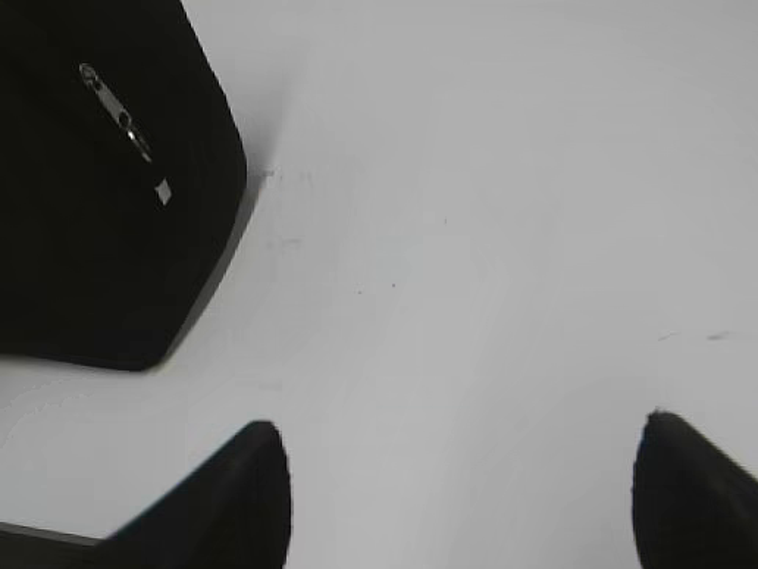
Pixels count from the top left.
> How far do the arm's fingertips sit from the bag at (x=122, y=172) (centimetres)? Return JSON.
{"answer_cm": 29.5}
